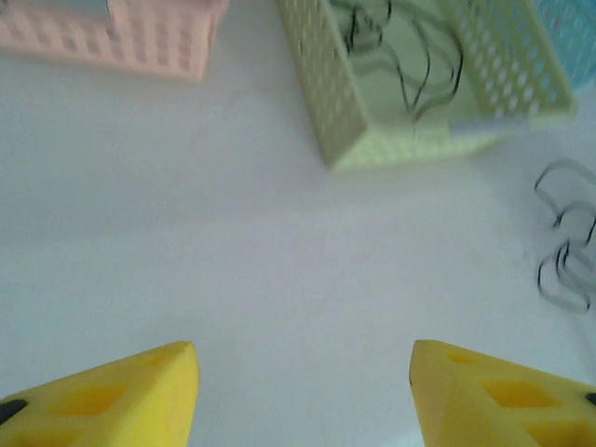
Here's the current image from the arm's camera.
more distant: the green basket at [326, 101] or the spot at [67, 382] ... The green basket at [326, 101].
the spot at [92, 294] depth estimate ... 0.23 m.
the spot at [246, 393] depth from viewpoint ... 0.24 m.
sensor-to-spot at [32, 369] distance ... 0.21 m.
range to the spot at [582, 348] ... 0.34 m.
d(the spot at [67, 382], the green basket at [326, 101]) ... 0.25 m.
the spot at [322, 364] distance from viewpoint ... 0.26 m.
